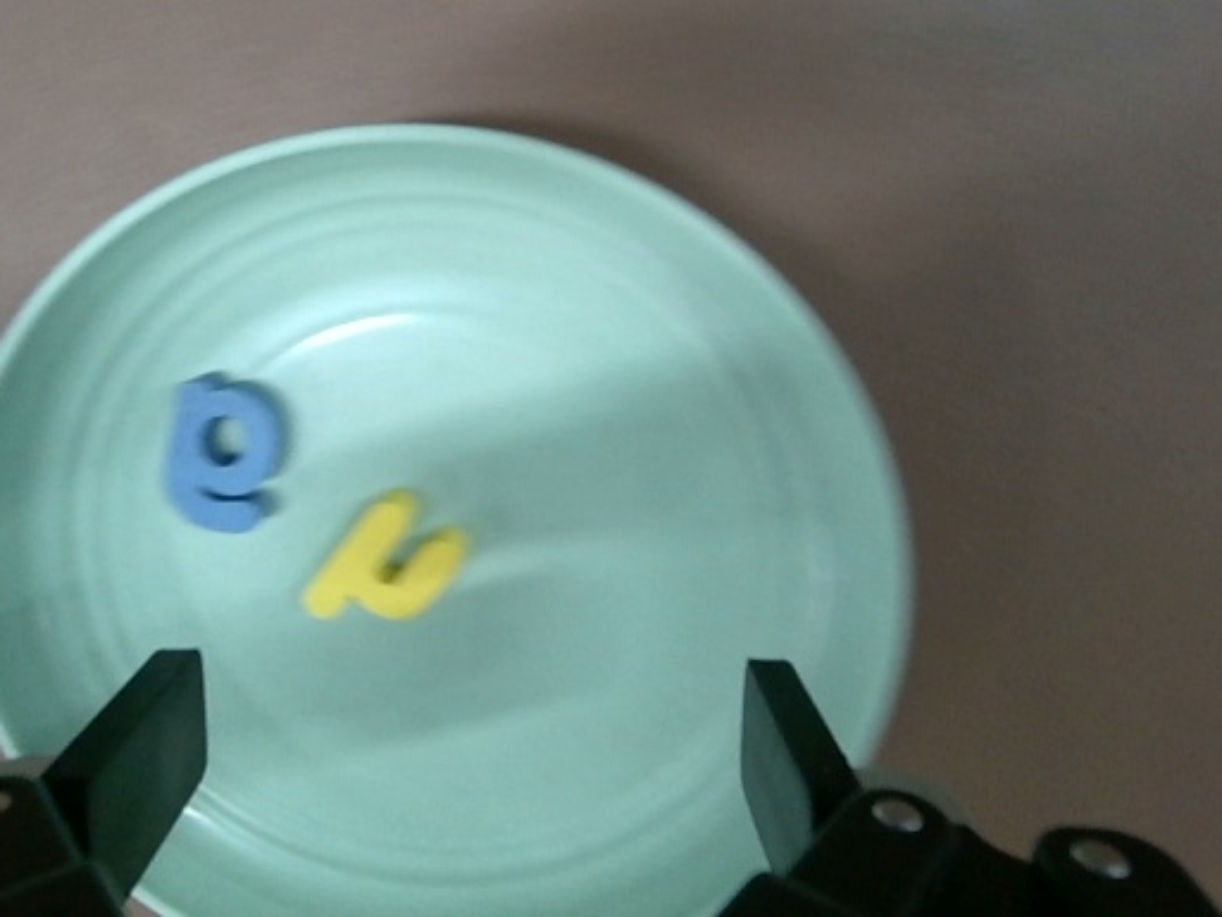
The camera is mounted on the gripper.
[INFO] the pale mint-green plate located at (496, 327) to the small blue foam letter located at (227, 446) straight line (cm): 7
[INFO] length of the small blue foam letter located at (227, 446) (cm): 4
